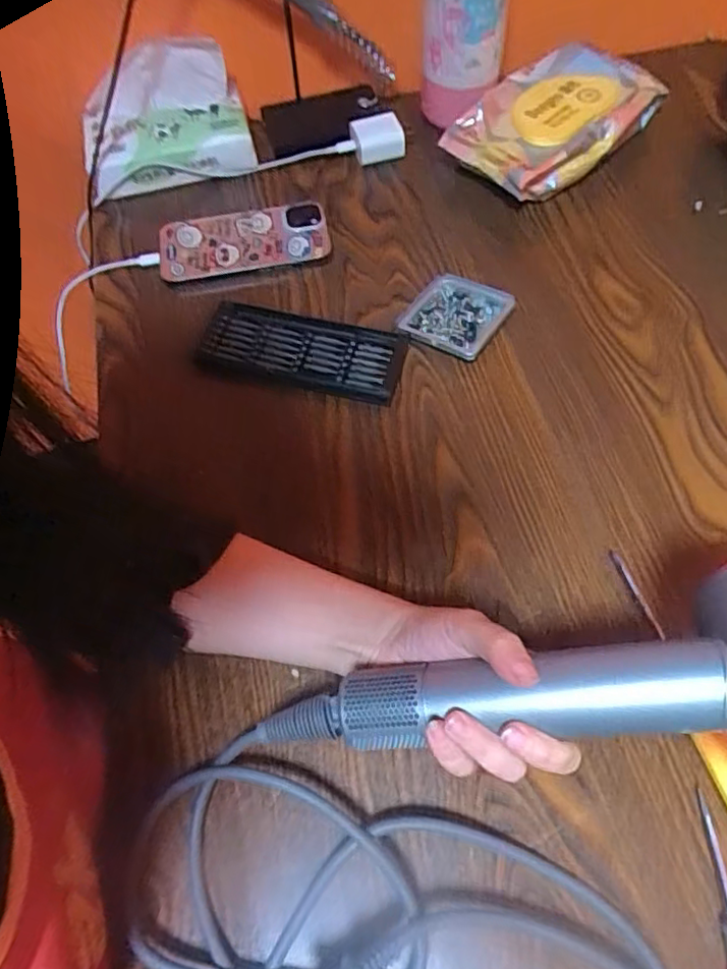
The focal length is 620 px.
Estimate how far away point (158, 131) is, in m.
0.580
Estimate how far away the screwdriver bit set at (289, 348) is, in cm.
49.1
